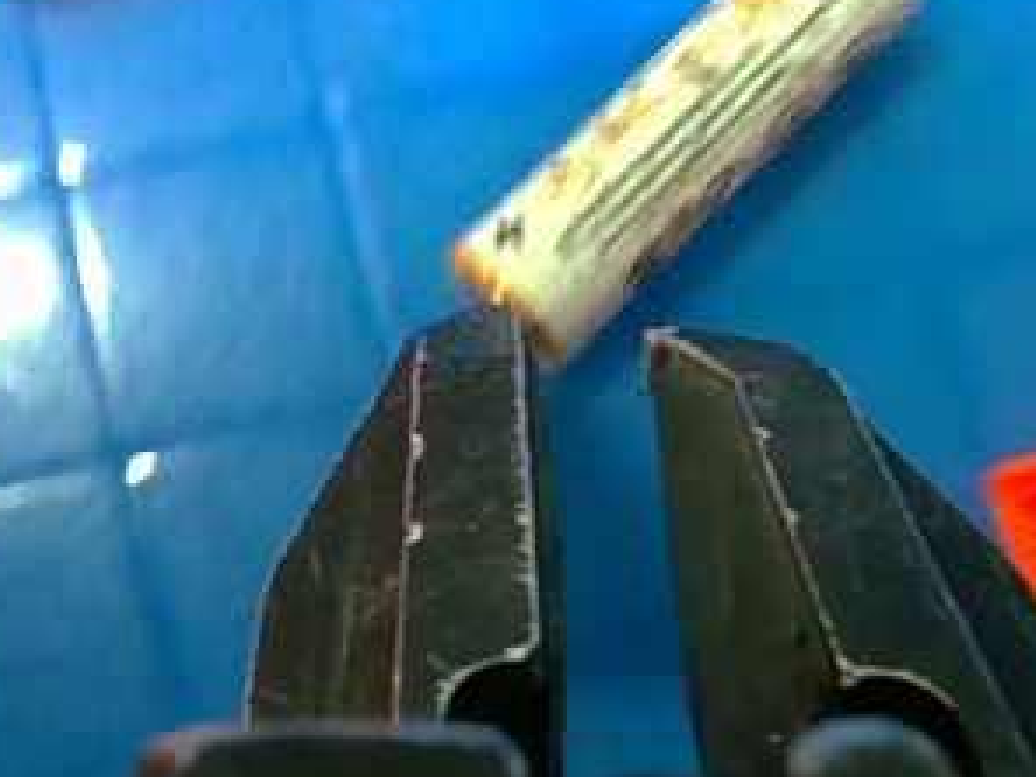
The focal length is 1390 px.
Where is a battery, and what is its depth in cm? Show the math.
Location: (684, 134)
Edge pixels: (643, 67), (747, 176)
Apparent size = √((747 − 643)² + (176 − 67)²) = 151 px
Actual size ≈ 1.3 cm
Depth = focal length × actual size ÷ apparent size = 1390 × 1.3 ÷ 151 = 12.0 cm
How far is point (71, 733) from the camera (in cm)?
11.4
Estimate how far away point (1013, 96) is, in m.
0.131
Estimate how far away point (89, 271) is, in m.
0.121
